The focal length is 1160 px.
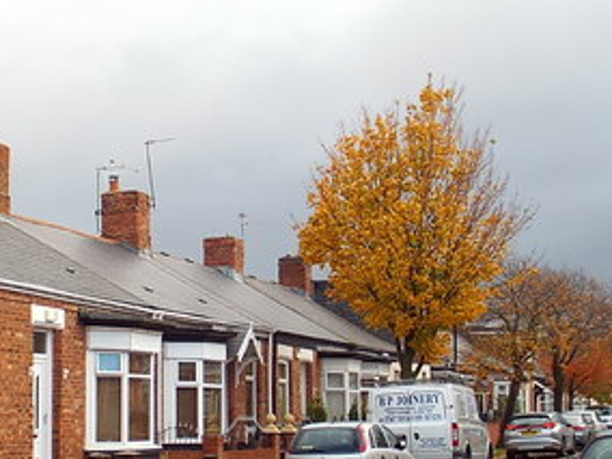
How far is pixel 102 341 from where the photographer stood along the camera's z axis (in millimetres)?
22769

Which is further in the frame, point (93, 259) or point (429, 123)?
point (429, 123)

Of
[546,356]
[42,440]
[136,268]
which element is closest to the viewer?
[42,440]

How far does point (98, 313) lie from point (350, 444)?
5684 mm

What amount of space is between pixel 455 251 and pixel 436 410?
21.9 ft

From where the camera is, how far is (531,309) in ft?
189

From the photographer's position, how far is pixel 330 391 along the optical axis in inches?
1470

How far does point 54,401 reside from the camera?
2162cm

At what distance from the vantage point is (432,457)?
89.5 feet

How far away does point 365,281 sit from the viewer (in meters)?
33.2

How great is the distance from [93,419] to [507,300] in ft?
120

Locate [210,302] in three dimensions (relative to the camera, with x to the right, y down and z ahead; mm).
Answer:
(-2627, 2009, 31721)

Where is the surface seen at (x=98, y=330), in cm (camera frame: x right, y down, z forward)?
(-412, 201, 2276)

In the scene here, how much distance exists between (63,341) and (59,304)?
2.34 feet

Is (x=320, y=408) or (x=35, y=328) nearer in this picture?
(x=35, y=328)

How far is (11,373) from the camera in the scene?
2006 cm

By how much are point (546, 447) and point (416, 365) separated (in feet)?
20.1

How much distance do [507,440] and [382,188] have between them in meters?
12.1

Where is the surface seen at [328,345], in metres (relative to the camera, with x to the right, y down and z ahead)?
(0.72, 3.76, 37.61)

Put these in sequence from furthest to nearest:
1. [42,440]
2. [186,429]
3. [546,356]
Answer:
[546,356]
[186,429]
[42,440]

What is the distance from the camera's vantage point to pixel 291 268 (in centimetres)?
4937

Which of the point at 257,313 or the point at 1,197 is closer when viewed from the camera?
the point at 1,197

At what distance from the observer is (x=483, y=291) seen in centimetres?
3431
